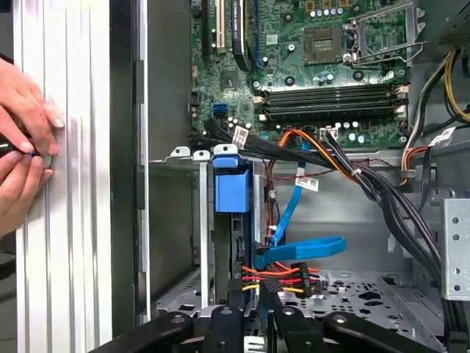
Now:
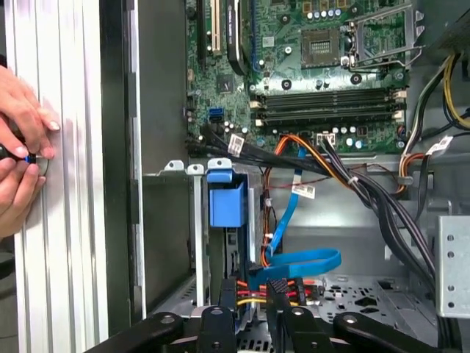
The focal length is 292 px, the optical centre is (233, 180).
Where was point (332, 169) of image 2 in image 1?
[335, 161]
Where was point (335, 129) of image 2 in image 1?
[338, 124]
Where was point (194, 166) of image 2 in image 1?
[200, 152]
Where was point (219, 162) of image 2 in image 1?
[225, 148]
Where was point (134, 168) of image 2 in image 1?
[140, 153]
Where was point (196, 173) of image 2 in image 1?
[202, 159]
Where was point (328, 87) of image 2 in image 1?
[331, 83]
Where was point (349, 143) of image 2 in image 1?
[352, 138]
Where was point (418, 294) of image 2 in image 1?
[422, 288]
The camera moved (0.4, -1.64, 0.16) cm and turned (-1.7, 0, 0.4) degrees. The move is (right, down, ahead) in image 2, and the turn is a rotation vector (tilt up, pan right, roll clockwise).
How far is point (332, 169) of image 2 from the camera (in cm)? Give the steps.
Match in image 1: (335, 161)
Lens distortion: small
With the camera's turn undone = (335, 161) rotated by (1.7, 0, -0.4) degrees = (335, 152)
Shift in y = 152 - 169 = -17 px
Pixels from centre = 152 - 180 = -28 px
Depth = (focal length * move down - pixels from centre * move ahead) / shift = (292 * (-1.64) - (-28) * 0.16) / (-17) = (-478.88 - (-4.48)) / (-17) = -474.4 / (-17) = 27.9 cm
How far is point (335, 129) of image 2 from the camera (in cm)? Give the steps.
Match in image 1: (338, 124)
Lens distortion: small
With the camera's turn undone = (338, 124) rotated by (1.7, 0, -0.4) degrees = (338, 114)
Shift in y = 114 - 129 = -15 px
Pixels from centre = 114 - 180 = -66 px
Depth = (focal length * move down - pixels from centre * move ahead) / shift = (292 * (-1.64) - (-66) * 0.16) / (-15) = (-478.88 - (-10.56)) / (-15) = -468.32 / (-15) = 31.2 cm
